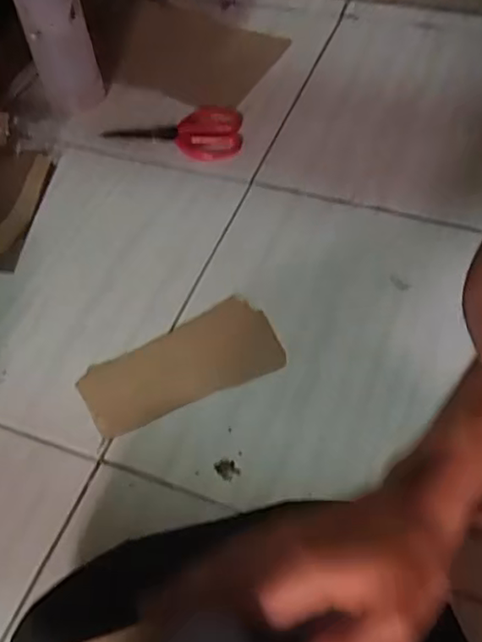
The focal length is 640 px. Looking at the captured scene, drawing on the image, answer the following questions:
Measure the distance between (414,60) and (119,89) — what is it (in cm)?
43.5

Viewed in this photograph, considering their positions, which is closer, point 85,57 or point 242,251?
point 242,251

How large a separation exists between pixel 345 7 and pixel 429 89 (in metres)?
0.25

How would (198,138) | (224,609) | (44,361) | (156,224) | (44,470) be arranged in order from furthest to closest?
(198,138) > (156,224) > (44,361) > (44,470) > (224,609)

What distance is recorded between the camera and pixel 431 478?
0.36 meters

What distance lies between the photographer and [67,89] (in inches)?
36.37

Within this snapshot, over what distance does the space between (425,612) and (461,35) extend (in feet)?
2.88

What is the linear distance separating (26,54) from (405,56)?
562 mm

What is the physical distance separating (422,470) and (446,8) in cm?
86.0

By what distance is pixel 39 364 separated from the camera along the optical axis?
662 mm

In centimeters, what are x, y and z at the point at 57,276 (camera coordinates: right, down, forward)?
(-21.5, -5.1, 73.6)

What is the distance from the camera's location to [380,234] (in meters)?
0.72

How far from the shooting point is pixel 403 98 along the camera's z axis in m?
0.89

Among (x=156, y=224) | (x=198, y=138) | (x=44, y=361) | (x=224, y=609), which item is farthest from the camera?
(x=198, y=138)

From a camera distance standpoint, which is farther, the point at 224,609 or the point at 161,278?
the point at 161,278

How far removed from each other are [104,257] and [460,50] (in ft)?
1.96

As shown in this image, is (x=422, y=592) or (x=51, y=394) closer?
(x=422, y=592)

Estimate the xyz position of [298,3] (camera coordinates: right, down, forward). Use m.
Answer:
(0.093, -0.516, 1.063)

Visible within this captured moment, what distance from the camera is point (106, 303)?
27.71 inches

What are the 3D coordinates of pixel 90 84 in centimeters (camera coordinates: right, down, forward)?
(-22.1, -34.5, 93.5)

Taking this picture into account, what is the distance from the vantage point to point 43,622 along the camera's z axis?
42.9cm

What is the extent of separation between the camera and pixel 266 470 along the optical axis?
0.57 metres

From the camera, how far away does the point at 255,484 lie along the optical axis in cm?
56.4
